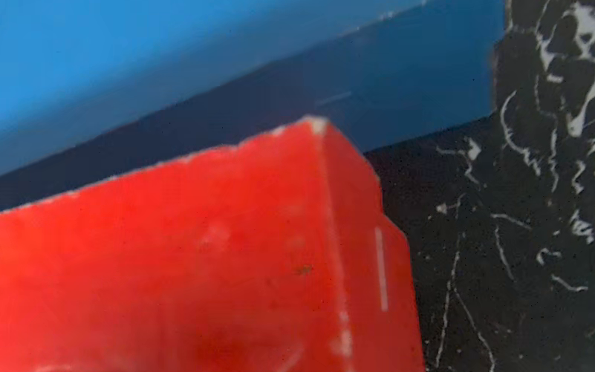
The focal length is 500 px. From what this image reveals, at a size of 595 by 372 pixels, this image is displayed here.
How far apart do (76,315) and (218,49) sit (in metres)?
0.138

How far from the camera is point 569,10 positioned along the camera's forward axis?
0.280 m

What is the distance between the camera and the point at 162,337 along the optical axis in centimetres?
7.9

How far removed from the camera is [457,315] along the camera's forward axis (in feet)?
0.854

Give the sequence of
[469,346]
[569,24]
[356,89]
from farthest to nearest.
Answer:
[569,24] > [469,346] > [356,89]

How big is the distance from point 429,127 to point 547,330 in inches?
4.04

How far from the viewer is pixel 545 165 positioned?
265 millimetres

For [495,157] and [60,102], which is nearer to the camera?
[60,102]

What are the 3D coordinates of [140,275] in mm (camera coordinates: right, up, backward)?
(-28, -15, -83)

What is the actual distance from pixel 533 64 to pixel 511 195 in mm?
60

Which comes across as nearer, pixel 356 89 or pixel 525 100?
pixel 356 89

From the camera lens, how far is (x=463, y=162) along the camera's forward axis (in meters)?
0.277

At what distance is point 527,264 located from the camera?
0.842ft

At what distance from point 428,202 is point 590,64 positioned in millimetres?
87

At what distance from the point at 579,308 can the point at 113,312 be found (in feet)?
0.738

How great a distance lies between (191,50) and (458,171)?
148 mm

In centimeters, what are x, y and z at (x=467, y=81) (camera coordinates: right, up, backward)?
(6.7, 3.9, -23.7)

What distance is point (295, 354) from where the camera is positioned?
74 mm

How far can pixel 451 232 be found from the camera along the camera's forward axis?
27.1cm

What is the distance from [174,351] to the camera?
0.078 m

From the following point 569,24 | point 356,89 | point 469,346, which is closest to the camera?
point 356,89

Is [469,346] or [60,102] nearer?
[60,102]

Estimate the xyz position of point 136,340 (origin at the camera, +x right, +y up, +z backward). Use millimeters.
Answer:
(-28, -25, -80)
